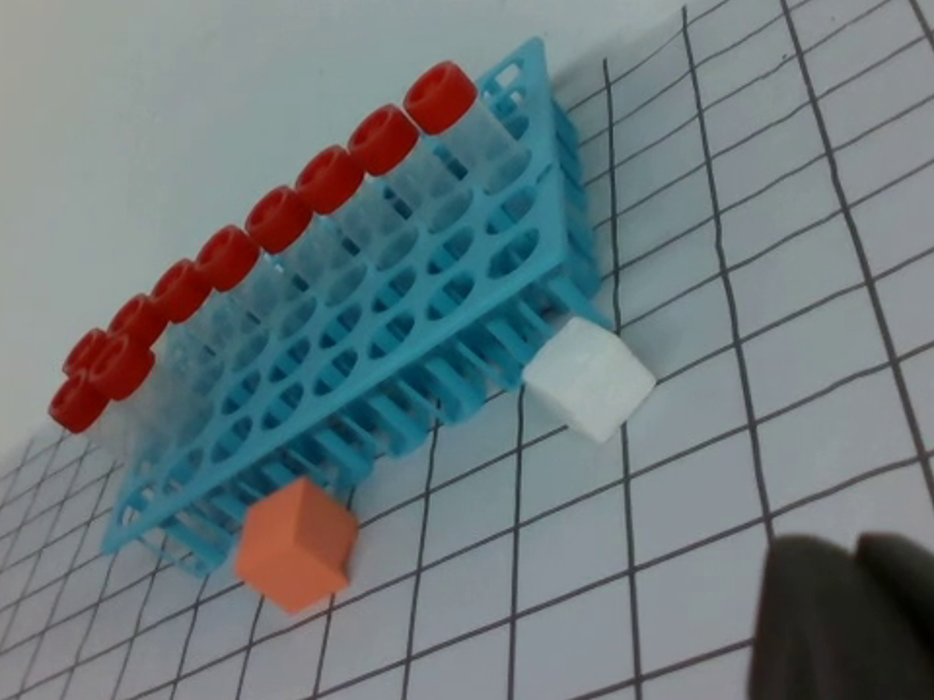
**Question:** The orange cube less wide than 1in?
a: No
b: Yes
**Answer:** a

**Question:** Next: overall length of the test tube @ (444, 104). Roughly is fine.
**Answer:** 2in

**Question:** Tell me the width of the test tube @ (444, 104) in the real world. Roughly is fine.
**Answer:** 1in

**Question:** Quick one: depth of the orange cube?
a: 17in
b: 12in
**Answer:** a

